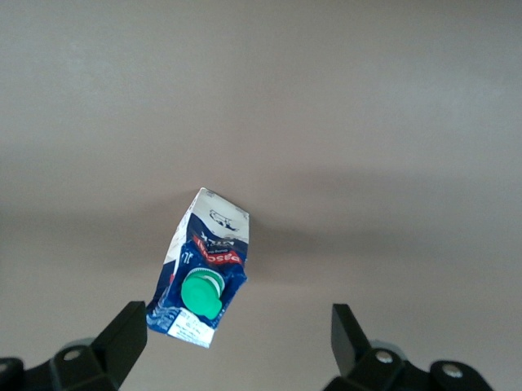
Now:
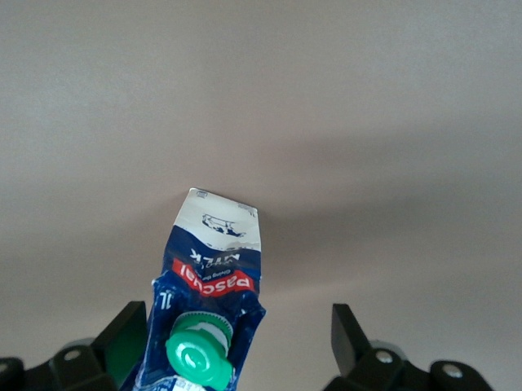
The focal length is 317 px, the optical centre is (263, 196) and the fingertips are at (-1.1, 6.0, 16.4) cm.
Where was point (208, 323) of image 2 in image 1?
[210, 277]
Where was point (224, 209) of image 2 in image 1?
[225, 209]
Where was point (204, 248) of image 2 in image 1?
[209, 233]
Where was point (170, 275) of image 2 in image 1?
[192, 243]
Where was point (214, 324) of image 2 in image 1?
[214, 278]
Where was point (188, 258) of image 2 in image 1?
[199, 237]
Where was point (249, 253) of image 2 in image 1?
[240, 243]
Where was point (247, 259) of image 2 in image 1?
[239, 246]
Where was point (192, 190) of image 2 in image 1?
[203, 189]
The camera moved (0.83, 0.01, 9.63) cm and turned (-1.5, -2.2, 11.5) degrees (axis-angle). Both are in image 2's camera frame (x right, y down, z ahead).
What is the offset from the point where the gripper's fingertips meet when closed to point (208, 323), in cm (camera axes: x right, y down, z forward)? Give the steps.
Same point in image 1: (210, 277)
Lens distortion: small
With the camera's turn undone = (210, 277) rotated by (1.5, 2.2, -11.5) degrees = (239, 276)
Parallax in y = 276 - 323 = -47 px
Pixels from centre = 276 - 196 = 80 px
Depth = (focal length * move down - pixels from centre * move ahead) / parallax = (317 * 0.01 - 80 * 9.63) / (-47) = (3.17 - 770.4) / (-47) = -767.23 / (-47) = 16.3 cm
Right of the camera = (x - centre x) * depth / focal length = (208 - 263) * 16.3 / 317 = -2.8 cm
Down from the camera = (y - centre y) * depth / focal length = (323 - 196) * 16.3 / 317 = 6.5 cm
From the fingertips = (right, down, depth) - fingertips = (-2.8, 6.5, 16.3) - (-1.1, 6.0, 16.4) = (-1.7, 0.5, -0.1) cm
Would closing now pinch that exact spot? yes
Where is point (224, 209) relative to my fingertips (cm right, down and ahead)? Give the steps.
Same point in image 1: (225, 209)
Lens distortion: small
With the camera's turn undone = (225, 209) rotated by (1.5, 2.2, -11.5) degrees = (240, 207)
Parallax in x = 240 - 224 = 16 px
Pixels from centre = 240 - 263 = -23 px
Depth = (focal length * move right - pixels from centre * move ahead) / parallax = (317 * 0.83 - (-23) * 9.63) / 16 = (263.11 - (-221.49)) / 16 = 484.6 / 16 = 30.3 cm
Right of the camera = (x - centre x) * depth / focal length = (224 - 263) * 30.3 / 317 = -3.7 cm
Down from the camera = (y - centre y) * depth / focal length = (209 - 196) * 30.3 / 317 = 1.2 cm
From the fingertips = (right, down, depth) - fingertips = (-3.7, 1.2, 30.3) - (-1.1, 6.0, 16.4) = (-2.6, -4.8, 13.9) cm
Would closing now pinch that exact spot? no
